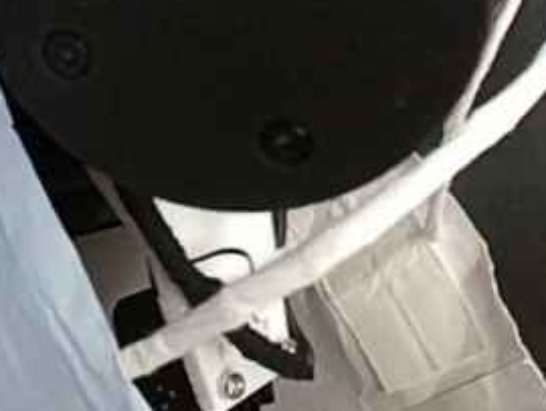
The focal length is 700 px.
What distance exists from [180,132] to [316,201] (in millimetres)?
18

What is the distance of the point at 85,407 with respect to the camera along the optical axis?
0.110 m

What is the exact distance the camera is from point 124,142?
80 mm

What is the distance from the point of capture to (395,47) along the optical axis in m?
0.068

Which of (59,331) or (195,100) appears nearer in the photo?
(195,100)

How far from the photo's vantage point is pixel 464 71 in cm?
6.8

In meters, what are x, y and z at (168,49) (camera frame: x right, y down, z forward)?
(-0.011, -0.016, 0.072)

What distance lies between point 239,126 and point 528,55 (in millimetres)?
515

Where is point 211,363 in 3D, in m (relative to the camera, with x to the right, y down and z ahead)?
(-0.014, 0.037, 0.161)

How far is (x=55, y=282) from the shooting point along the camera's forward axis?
110 millimetres

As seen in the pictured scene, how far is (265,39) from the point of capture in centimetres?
7.0

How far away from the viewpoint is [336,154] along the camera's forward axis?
0.252ft

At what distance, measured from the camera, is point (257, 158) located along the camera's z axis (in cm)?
7.9

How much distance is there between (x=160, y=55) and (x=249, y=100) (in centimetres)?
1.1

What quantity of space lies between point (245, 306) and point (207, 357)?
0.062 metres

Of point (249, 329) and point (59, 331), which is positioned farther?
point (249, 329)

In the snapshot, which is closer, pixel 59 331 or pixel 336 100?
pixel 336 100

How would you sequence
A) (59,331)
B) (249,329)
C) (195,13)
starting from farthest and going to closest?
(249,329) → (59,331) → (195,13)

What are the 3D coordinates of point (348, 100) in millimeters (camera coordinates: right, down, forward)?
(8, -11, 73)

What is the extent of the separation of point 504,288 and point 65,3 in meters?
0.438

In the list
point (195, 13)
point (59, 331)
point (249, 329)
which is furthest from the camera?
point (249, 329)

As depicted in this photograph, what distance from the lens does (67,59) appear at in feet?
0.245

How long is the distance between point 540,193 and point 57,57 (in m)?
0.477
